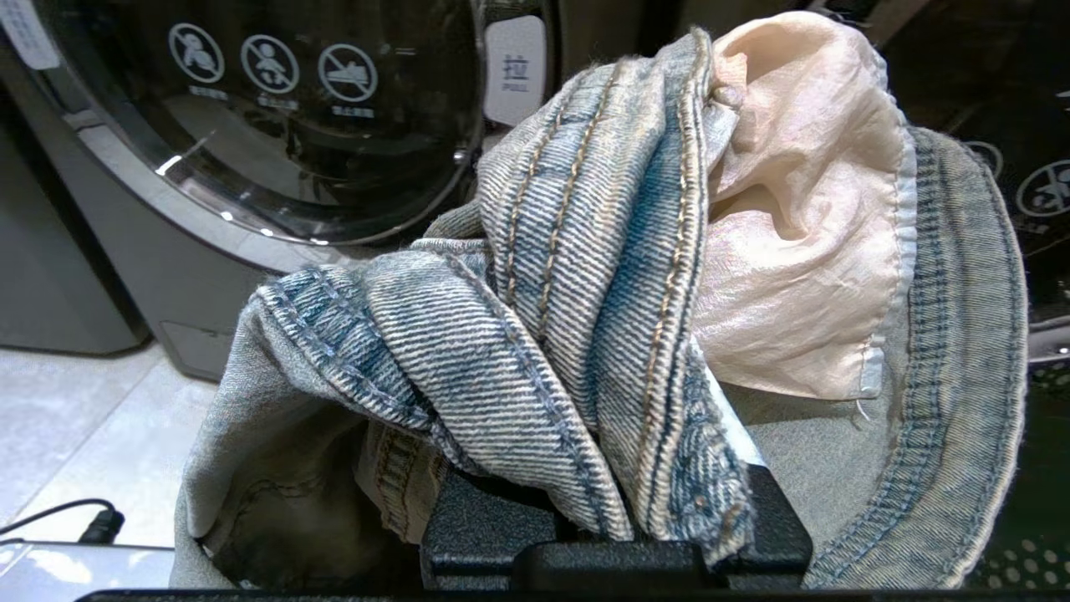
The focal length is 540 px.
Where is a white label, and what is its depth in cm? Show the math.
Position in the image: (511, 99)
Endpoints: (487, 70), (544, 70)
Apparent span = 544 − 487 = 57 px
True span ≈ 5.2 cm
Depth = focal length × true span / apparent span = 540 × 5.2 / 57 = 49.3 cm
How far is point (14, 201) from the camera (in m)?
0.704
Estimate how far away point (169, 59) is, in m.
0.524
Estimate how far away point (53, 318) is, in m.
0.846
